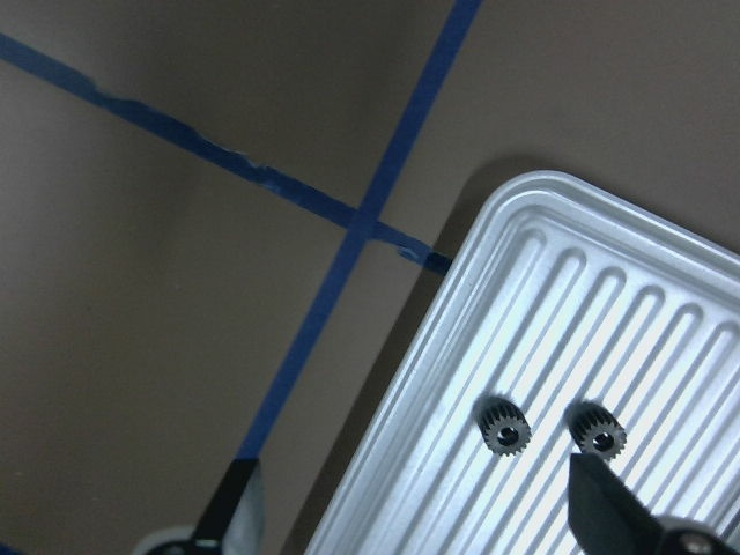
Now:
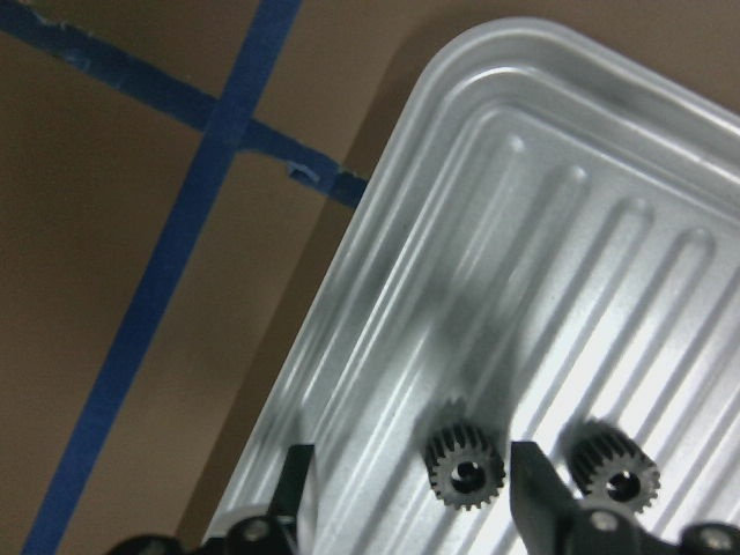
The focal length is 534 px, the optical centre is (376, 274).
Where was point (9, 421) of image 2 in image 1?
[222, 402]
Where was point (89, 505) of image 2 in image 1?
[270, 453]
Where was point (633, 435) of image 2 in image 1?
[611, 410]
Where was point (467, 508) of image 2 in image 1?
[507, 455]
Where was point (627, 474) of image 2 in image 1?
[606, 434]
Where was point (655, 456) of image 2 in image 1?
[625, 423]
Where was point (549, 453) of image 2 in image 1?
[558, 422]
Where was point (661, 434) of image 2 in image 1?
[630, 410]
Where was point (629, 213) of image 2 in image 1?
[610, 276]
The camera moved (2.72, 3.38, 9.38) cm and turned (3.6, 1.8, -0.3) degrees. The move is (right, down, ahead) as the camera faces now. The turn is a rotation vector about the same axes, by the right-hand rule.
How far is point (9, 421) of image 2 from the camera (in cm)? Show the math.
Match in image 1: (222, 402)
Lens distortion: small
With the camera's turn undone = (222, 402) rotated by (-3.6, -1.8, 0.3) degrees = (200, 439)
Shift in x = 200 - 9 = 191 px
Pixels from centre = 200 - 376 = -176 px
Depth = (focal length * move right - pixels from centre * move ahead) / shift = (534 * 2.72 - (-176) * 9.38) / 191 = (1452.48 - (-1650.88)) / 191 = 3103.36 / 191 = 16.2 cm
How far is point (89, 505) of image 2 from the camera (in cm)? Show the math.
Match in image 1: (270, 453)
Lens distortion: small
With the camera's turn undone = (270, 453) rotated by (-3.6, -1.8, 0.3) degrees = (249, 492)
Shift in x = 249 - 89 = 160 px
Pixels from centre = 249 - 376 = -127 px
Depth = (focal length * move right - pixels from centre * move ahead) / shift = (534 * 2.72 - (-127) * 9.38) / 160 = (1452.48 - (-1191.26)) / 160 = 2643.74 / 160 = 16.5 cm
